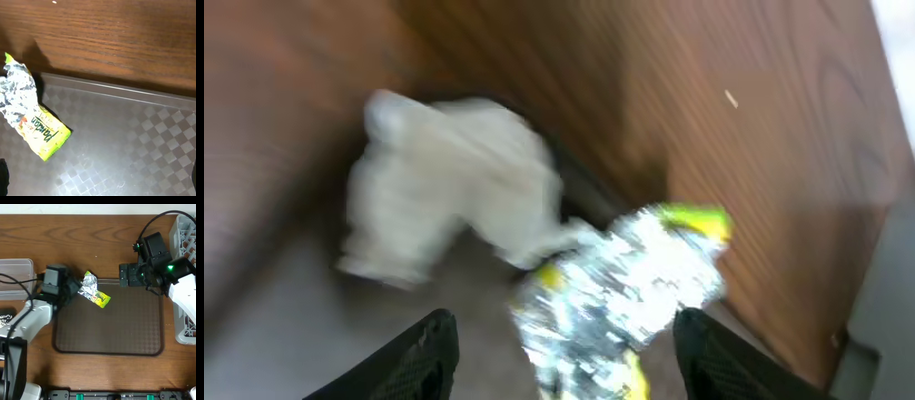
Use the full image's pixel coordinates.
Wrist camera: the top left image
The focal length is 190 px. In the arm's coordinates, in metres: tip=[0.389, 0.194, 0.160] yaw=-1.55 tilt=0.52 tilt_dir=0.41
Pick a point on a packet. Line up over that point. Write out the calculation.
Packet: at (42, 127)
Going straight down, the gripper lands at: (122, 137)
Error right in the image ≈ -0.113 m
Error up in the image ≈ 0.012 m
Image right, in the arm's axes = (cos(yaw), sin(yaw)) = (cos(-1.55), sin(-1.55)) = (0.021, -1.000)
Image up, in the arm's axes = (-sin(yaw), cos(yaw)) = (1.000, 0.021)
Move = error right × image right + error up × image up = -0.113 × (0.021, -1.000) + 0.012 × (1.000, 0.021) = (0.010, 0.113) m
New position = tip + move = (0.389, 0.194) + (0.010, 0.113) = (0.399, 0.307) m
Length of the move = √(0.010² + 0.113²) = 0.113 m
Already lined up (within 0.02 m)? 0.113 ≥ 0.02, so no
